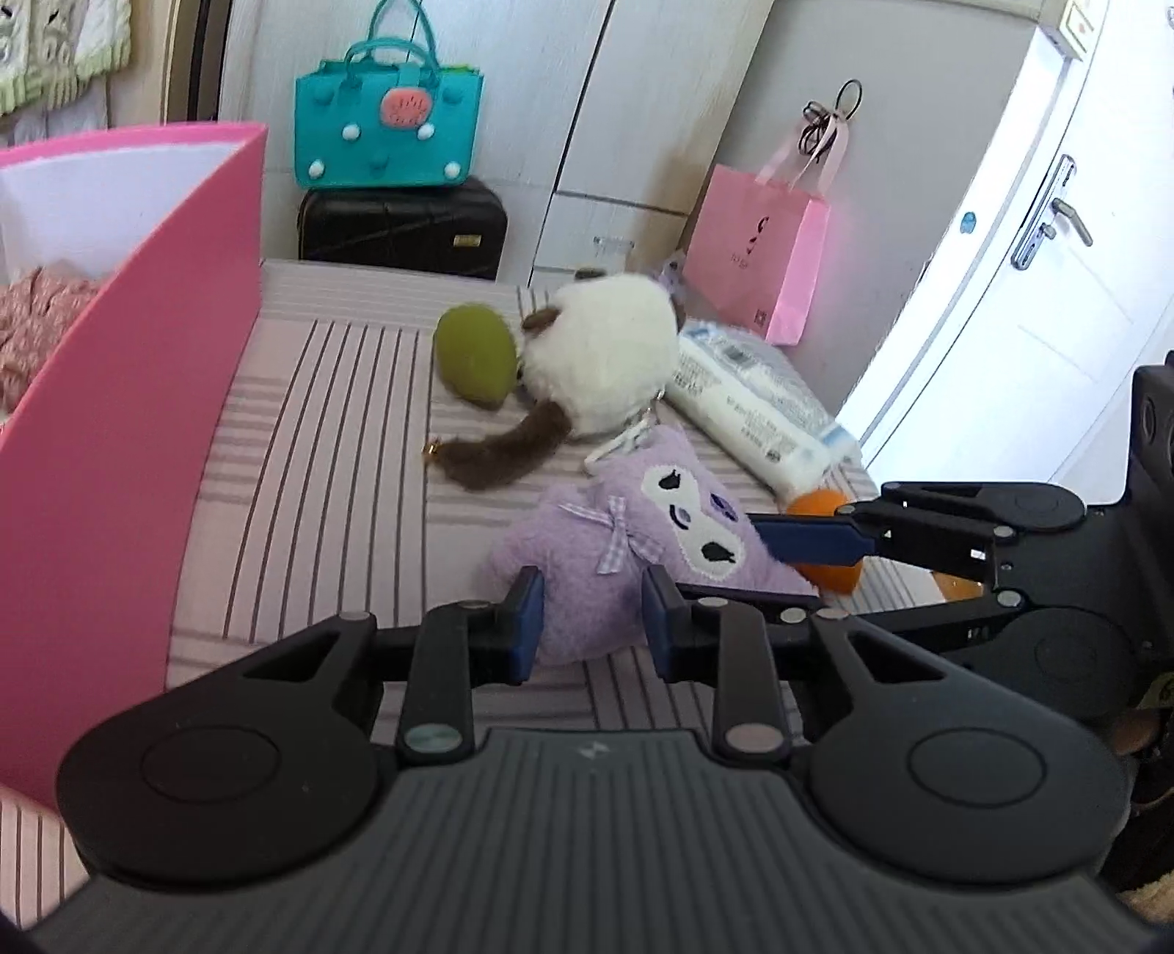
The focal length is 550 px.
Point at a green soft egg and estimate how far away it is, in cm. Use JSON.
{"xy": [475, 343], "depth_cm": 25.7}
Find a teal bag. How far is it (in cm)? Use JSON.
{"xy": [373, 124], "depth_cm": 69.0}
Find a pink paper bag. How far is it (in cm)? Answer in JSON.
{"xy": [756, 249], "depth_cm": 89.5}
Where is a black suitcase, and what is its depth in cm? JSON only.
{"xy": [450, 230], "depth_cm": 83.0}
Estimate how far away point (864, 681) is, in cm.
7.0
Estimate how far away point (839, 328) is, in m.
0.807
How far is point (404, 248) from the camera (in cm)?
81.9
